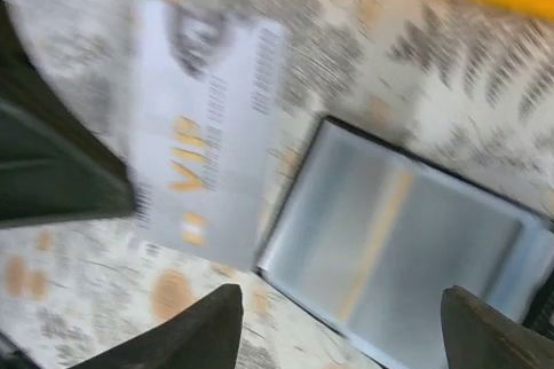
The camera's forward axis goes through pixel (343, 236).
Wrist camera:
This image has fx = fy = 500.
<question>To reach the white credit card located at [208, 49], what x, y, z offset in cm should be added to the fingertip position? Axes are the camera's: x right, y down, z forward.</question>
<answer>(-4.3, -7.8, 0.9)</answer>
